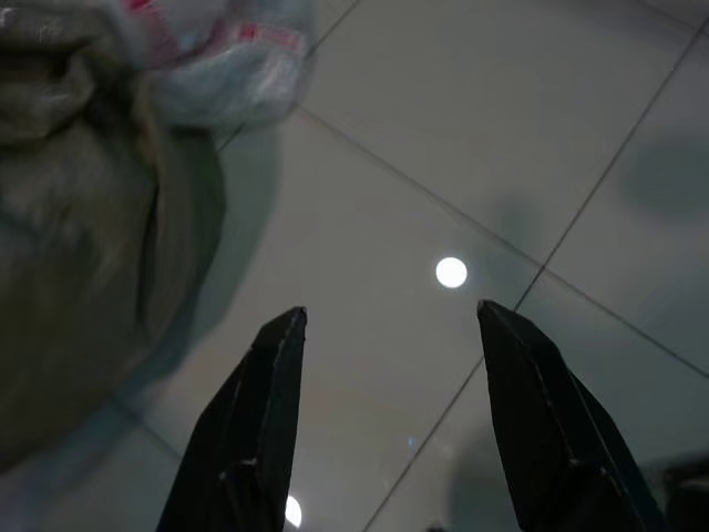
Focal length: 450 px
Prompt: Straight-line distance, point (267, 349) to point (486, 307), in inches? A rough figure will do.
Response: approximately 2 inches

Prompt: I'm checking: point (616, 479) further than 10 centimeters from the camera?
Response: no

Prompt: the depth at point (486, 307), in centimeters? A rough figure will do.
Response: approximately 11 centimeters

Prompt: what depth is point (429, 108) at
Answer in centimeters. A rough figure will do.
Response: approximately 81 centimeters

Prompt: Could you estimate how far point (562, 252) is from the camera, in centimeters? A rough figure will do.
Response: approximately 71 centimeters

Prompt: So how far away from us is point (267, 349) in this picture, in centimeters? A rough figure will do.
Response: approximately 9 centimeters

